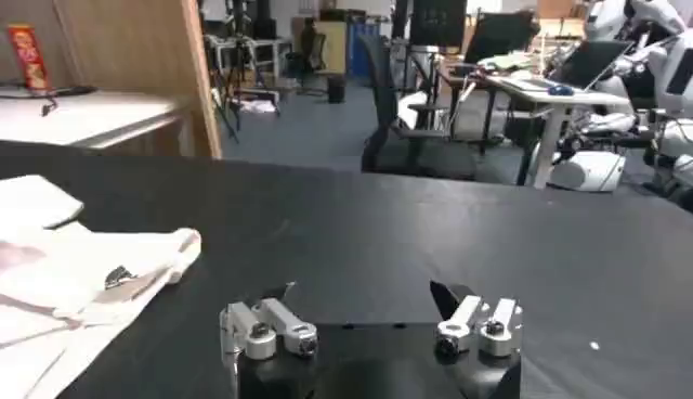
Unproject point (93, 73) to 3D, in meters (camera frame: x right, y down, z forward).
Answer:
(-1.056, -0.540, 1.438)

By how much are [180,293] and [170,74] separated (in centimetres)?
138.8

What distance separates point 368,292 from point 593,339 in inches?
7.66

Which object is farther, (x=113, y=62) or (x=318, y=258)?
(x=113, y=62)

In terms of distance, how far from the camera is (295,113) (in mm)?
4686

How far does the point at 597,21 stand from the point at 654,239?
8.215 ft

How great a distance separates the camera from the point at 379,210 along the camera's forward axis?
0.494 m

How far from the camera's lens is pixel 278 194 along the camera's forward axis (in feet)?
1.763

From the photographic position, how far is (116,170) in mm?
608

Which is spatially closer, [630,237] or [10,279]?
[10,279]

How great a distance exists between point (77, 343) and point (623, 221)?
2.080 feet

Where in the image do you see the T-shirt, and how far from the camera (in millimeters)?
(99, 271), 350 millimeters

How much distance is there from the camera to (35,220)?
43.6cm

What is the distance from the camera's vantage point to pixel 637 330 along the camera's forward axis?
30.1cm

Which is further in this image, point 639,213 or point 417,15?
point 417,15

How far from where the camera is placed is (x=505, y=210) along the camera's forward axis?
501mm

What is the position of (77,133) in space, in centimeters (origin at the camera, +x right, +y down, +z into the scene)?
(-64.7, -16.7, 82.9)

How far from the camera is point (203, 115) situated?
1123mm
